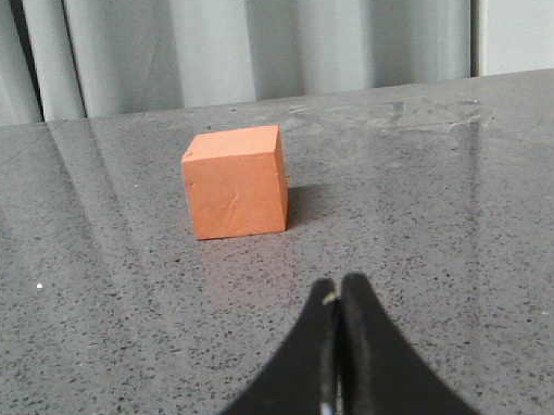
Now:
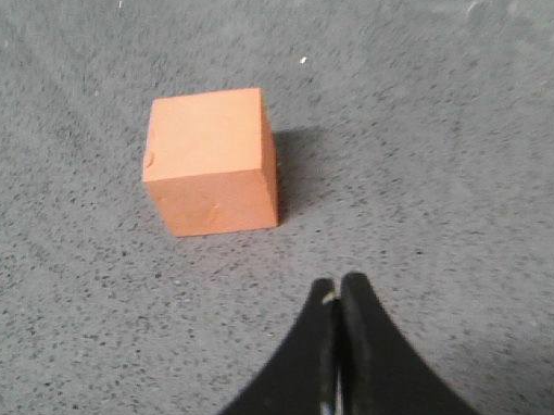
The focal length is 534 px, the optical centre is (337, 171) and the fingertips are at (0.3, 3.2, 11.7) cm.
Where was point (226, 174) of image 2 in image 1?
[246, 157]
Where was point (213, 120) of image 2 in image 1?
[240, 137]
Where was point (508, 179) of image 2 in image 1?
[484, 198]
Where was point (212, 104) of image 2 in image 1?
[241, 132]
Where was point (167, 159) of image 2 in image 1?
[202, 152]
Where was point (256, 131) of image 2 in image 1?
[273, 138]
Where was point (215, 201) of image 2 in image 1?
[235, 191]
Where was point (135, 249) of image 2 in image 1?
[160, 249]
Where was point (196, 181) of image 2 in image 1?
[222, 164]
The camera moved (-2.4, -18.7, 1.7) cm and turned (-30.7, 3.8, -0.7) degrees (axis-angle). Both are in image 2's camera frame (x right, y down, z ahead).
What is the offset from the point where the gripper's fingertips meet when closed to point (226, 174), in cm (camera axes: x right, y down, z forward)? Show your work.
In image 1: (246, 157)
Lens distortion: small
Without the rotation = (246, 157) rotated by (30.7, -3.8, 0.7) degrees = (190, -170)
Parallax in y = -170 - 174 = -344 px
Pixels from centre = -170 - 171 = -341 px
Depth = (focal length * move down - pixels from centre * move ahead) / parallax = (534 * (-18.7) - (-341) * 1.7) / (-344) = (-9985.8 - (-579.7)) / (-344) = -9406.1 / (-344) = 27.3 cm
Right of the camera = (x - centre x) * depth / focal length = (226 - 337) * 27.3 / 534 = -5.7 cm
Down from the camera = (y - centre y) * depth / focal length = (174 - 171) * 27.3 / 534 = 0.2 cm
From the fingertips = (right, down, depth) - fingertips = (-5.7, 0.2, 27.3) - (0.3, 3.2, 11.7) = (-6.0, -3.0, 15.6) cm
Is that point where the fingertips would close? no
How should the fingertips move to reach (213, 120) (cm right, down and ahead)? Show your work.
In image 1: (240, 137)
Lens distortion: small
Without the rotation = (240, 137) rotated by (30.7, -3.8, 0.7) degrees = (180, -200)
Parallax in y = -200 - 120 = -320 px
Pixels from centre = -200 - 171 = -371 px
Depth = (focal length * move down - pixels from centre * move ahead) / parallax = (534 * (-18.7) - (-371) * 1.7) / (-320) = (-9985.8 - (-630.7)) / (-320) = -9355.1 / (-320) = 29.2 cm
Right of the camera = (x - centre x) * depth / focal length = (213 - 337) * 29.2 / 534 = -6.8 cm
Down from the camera = (y - centre y) * depth / focal length = (120 - 171) * 29.2 / 534 = -2.8 cm
From the fingertips = (right, down, depth) - fingertips = (-6.8, -2.8, 29.2) - (0.3, 3.2, 11.7) = (-7.1, -6.0, 17.5) cm
Is that point where the fingertips would close? no
